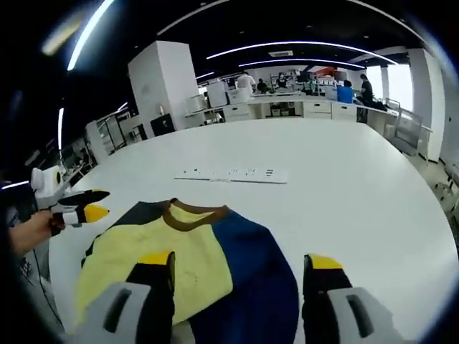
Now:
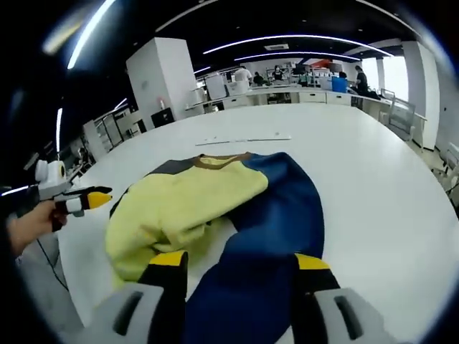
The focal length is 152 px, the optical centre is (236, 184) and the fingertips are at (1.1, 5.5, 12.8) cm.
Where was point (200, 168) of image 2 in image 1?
[166, 225]
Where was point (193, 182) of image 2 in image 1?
[158, 244]
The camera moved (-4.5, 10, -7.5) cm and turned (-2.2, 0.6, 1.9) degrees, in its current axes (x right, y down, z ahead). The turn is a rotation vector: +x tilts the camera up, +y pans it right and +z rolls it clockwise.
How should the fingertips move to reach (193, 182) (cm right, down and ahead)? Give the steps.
In image 1: (158, 244)
Lens distortion: too large to triangulate
Depth by eye ≈ 27.2 cm
Right of the camera ≈ -7.9 cm
Down from the camera ≈ -0.5 cm
Offset = (right, down, depth) − fingertips = (-7.9, -0.5, 27.2) − (1.1, 5.5, 12.8) = (-9.0, -6.0, 14.4) cm
Between the fingers? no
